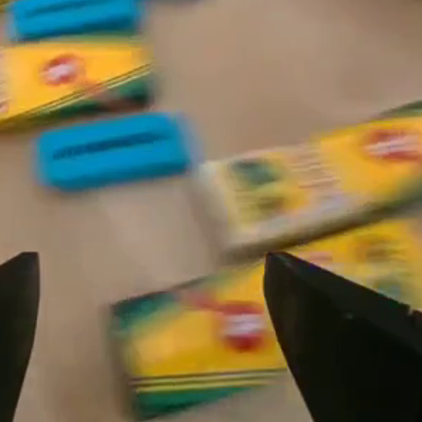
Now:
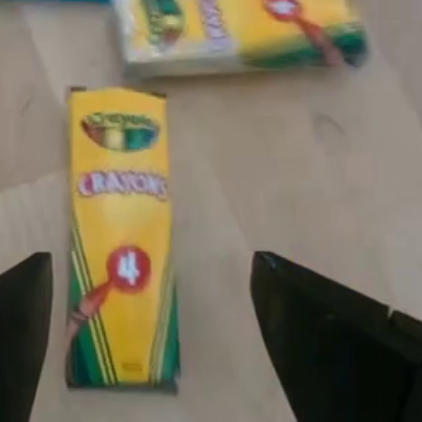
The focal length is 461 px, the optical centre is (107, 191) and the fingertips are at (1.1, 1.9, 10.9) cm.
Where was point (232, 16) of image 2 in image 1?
[339, 168]
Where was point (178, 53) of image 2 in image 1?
[285, 225]
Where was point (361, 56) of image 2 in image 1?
out of view
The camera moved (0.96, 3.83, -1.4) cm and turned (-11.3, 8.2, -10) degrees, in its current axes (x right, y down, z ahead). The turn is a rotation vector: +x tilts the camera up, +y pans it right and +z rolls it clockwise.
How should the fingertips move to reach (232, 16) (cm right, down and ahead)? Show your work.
Match in image 1: (339, 168)
Lens distortion: small
Corrected for the turn = (339, 168) rotated by (11.3, -8.2, 10) degrees = (273, 113)
Disparity in y = 113 - 16 = 97 px
Pixels from centre = 113 - 191 = -78 px
Depth = (focal length * move down - pixels from centre * move ahead) / disparity = (461 * 3.83 - (-78) * (-1.4)) / 97 = (1765.63 - 109.2) / 97 = 1656.43 / 97 = 17.1 cm
Right of the camera = (x - centre x) * depth / focal length = (232 - 107) * 17.1 / 461 = 4.6 cm
Down from the camera = (y - centre y) * depth / focal length = (16 - 191) * 17.1 / 461 = -6.5 cm
Offset = (right, down, depth) - fingertips = (4.6, -6.5, 17.1) - (1.1, 1.9, 10.9) = (3.5, -8.4, 6.2) cm
Between the fingers? no
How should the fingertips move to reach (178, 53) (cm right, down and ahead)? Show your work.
Match in image 1: (285, 225)
Lens distortion: small
Corrected for the turn = (285, 225) rotated by (11.3, -8.2, 10) degrees = (212, 158)
Disparity in y = 158 - 53 = 105 px
Pixels from centre = 158 - 191 = -33 px
Depth = (focal length * move down - pixels from centre * move ahead) / disparity = (461 * 3.83 - (-33) * (-1.4)) / 105 = (1765.63 - 46.2) / 105 = 1719.43 / 105 = 16.4 cm
Right of the camera = (x - centre x) * depth / focal length = (178 - 107) * 16.4 / 461 = 2.5 cm
Down from the camera = (y - centre y) * depth / focal length = (53 - 191) * 16.4 / 461 = -4.9 cm
Offset = (right, down, depth) - fingertips = (2.5, -4.9, 16.4) - (1.1, 1.9, 10.9) = (1.4, -6.8, 5.5) cm
Between the fingers? no
